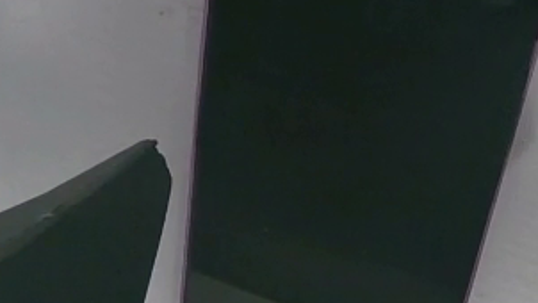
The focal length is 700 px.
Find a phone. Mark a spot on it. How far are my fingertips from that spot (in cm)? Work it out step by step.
Where the fingertips would meet: at (367, 153), depth ≈ 14.9 cm
Phone: at (376, 81), depth ≈ 15.6 cm
Forward = object depth - fingertip depth = 15.6 - 14.9 = 0.7 cm
Right of the fingertips ≈ 0.2 cm
Down from the fingertips ≈ -1.5 cm
Distance = √(forward² + right² + down²) = √(0.7² + 0.2² + (-1.5)²) = 1.7 cm
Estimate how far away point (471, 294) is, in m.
0.184
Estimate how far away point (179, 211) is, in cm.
17.5
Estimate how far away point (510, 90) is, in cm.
15.7
